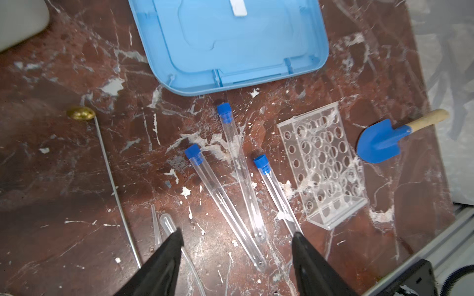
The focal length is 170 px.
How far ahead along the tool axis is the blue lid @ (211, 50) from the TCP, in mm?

Roughly 164 mm ahead of the tips.

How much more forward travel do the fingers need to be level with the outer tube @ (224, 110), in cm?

That'd be 13.0 cm.

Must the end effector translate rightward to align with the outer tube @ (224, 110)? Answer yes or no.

No.

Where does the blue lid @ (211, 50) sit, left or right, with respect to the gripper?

Looks like left.

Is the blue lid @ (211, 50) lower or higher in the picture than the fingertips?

The blue lid @ (211, 50) is higher in the picture.

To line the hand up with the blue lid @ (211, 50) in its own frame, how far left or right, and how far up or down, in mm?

To center the blue lid @ (211, 50) on the tool axis, the gripper moves 27 mm to the left and 95 mm up.

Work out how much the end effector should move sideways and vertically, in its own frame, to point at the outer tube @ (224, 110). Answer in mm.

Move the gripper 11 mm to the left and 37 mm up.

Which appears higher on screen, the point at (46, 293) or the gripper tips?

The gripper tips are higher in the photo.

